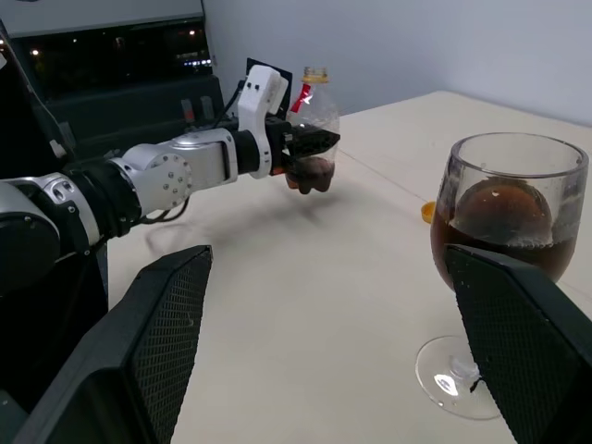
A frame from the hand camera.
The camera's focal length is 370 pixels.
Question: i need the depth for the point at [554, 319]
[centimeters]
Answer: About 6 centimeters.

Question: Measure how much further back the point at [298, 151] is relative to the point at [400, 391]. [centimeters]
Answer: About 17 centimeters.

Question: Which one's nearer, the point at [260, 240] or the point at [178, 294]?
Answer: The point at [178, 294].

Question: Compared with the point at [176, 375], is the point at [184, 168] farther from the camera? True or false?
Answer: True.

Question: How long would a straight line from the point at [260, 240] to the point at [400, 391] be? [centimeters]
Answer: About 24 centimeters.

